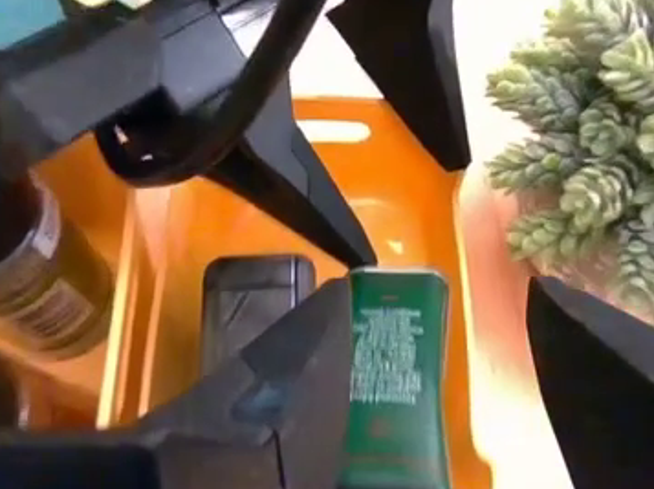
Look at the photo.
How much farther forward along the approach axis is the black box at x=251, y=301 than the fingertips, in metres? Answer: 0.049
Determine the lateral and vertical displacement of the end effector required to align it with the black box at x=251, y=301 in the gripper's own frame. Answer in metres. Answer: left by 0.045, then down by 0.025
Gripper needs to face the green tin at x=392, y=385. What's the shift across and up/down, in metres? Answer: left by 0.007, then down by 0.030
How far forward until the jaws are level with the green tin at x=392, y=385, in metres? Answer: 0.019
